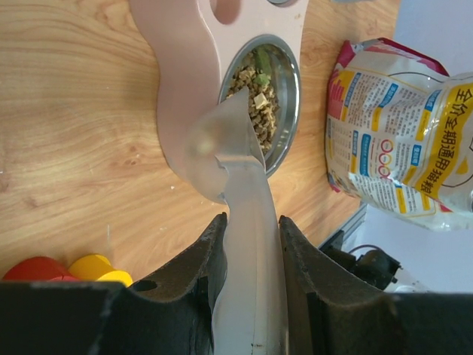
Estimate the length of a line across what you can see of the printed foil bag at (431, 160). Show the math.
Physical size ≈ 21.7 cm
Endpoints: (420, 225), (448, 75)
Size in pixels = sqrt((448 - 420)^2 + (225 - 75)^2) = 153 px
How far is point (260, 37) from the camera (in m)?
0.263
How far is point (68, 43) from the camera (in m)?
0.197
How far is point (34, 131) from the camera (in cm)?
19.4
